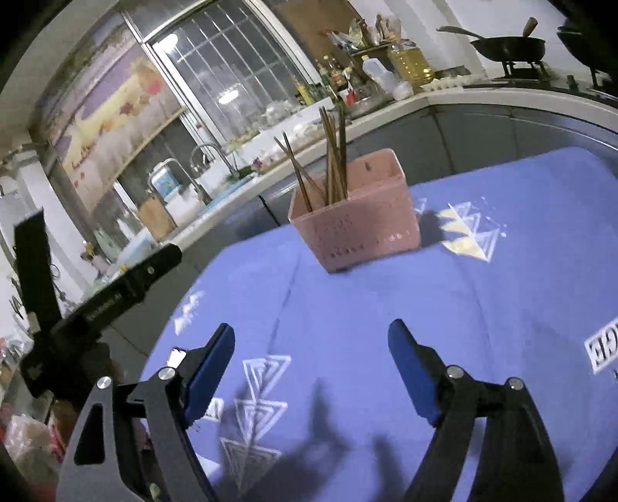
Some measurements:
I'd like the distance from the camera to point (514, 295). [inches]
7.0 inches

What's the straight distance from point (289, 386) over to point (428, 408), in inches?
8.7 inches

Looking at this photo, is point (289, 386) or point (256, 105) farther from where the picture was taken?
point (256, 105)

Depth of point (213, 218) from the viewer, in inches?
31.4 inches

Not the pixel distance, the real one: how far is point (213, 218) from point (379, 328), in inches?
28.9 inches

